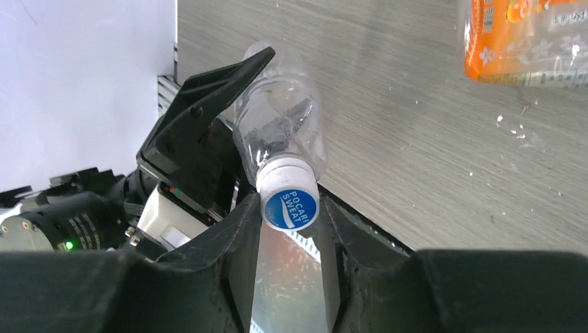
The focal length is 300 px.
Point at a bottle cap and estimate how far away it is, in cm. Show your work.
Location: (286, 185)
Edges: (281, 158), (295, 230)
Apparent span = sqrt((295 - 281)**2 + (230 - 158)**2) = 73 px
Real span ~ 3.6 cm
Depth = focal length * real span / apparent span = 300 * 3.6 / 73 = 14.8 cm
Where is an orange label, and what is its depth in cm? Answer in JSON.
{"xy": [521, 30], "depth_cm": 20.5}
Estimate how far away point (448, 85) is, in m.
0.30
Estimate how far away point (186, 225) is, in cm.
20.1
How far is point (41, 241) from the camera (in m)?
0.19
